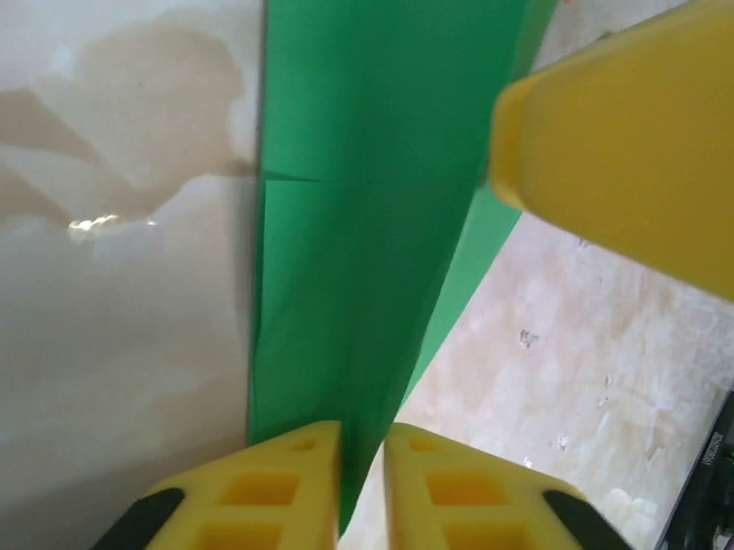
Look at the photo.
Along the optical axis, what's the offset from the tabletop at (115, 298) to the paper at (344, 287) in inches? about 1.0 inches
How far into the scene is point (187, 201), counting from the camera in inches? about 2.9 inches
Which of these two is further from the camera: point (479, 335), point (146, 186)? point (479, 335)
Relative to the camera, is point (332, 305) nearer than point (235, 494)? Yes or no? no
